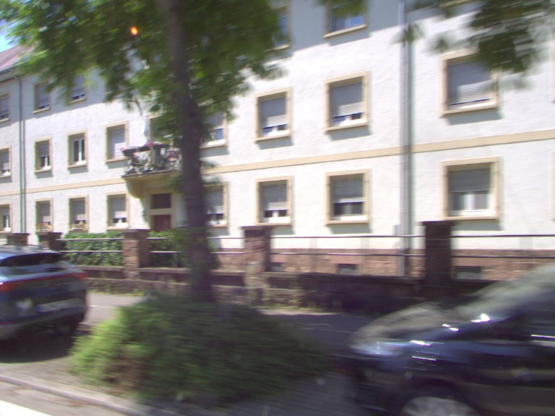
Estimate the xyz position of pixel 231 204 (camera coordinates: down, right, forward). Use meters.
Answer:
(-0.12, -1.80, 16.78)

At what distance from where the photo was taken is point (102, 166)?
20.2 metres

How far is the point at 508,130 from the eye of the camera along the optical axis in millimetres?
12728

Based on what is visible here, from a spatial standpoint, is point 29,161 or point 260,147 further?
point 29,161

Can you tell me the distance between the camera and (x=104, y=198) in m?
20.0

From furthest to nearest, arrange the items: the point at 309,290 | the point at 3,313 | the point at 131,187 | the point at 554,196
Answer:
the point at 131,187 → the point at 554,196 → the point at 309,290 → the point at 3,313

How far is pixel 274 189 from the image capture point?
1612 cm

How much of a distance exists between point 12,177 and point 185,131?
22.7 meters

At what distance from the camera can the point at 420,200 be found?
1365 centimetres

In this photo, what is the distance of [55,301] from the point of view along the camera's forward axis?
243 inches

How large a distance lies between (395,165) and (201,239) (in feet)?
33.0

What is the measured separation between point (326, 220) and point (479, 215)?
4.54 meters

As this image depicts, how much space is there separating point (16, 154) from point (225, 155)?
13949 mm

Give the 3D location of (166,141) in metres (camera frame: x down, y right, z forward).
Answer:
(-1.15, -1.98, 7.81)

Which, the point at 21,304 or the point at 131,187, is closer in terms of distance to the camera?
the point at 21,304

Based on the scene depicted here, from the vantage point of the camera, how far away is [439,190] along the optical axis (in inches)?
527

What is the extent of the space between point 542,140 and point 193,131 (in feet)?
35.1

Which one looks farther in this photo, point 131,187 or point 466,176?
point 131,187

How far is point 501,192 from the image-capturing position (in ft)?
41.6

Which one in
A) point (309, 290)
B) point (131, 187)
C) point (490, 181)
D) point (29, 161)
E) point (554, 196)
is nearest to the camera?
point (309, 290)

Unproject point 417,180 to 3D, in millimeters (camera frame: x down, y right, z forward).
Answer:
(-778, 4185, 13724)

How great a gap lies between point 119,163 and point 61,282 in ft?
46.7

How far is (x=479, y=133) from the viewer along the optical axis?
42.8 ft
